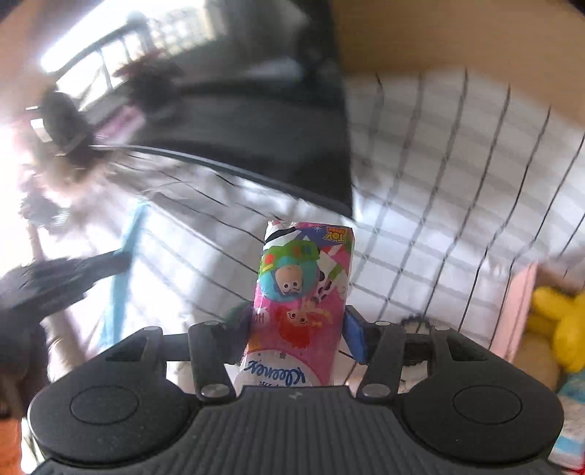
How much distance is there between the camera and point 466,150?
0.773 feet

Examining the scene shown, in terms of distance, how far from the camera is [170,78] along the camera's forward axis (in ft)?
0.726

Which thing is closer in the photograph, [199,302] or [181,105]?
[181,105]

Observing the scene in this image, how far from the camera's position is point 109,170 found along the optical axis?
59.0 cm

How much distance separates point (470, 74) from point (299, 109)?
0.176 metres

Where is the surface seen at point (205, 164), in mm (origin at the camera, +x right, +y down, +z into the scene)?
(-126, -117, 348)

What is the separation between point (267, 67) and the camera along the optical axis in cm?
16.0

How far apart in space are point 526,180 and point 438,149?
10.8 centimetres

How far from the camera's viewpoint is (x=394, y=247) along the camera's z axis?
0.319m

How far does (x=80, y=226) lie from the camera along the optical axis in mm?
541

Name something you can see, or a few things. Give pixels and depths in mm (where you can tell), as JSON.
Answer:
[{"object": "pink box", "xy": [516, 314], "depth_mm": 208}, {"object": "pink cartoon-printed tissue pack", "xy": [303, 292], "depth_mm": 121}, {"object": "mask", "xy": [120, 298]}, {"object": "yellow plush toy", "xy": [559, 322]}]

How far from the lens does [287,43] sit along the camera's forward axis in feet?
0.442

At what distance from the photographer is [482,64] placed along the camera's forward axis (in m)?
0.162

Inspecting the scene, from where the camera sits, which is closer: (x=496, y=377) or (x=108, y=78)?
(x=496, y=377)

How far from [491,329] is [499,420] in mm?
282

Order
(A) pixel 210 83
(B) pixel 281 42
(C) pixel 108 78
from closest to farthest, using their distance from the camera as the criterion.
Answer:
(B) pixel 281 42, (A) pixel 210 83, (C) pixel 108 78

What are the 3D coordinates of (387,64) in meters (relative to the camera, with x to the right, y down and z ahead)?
(0.094, -0.193, 0.224)

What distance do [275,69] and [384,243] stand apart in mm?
236
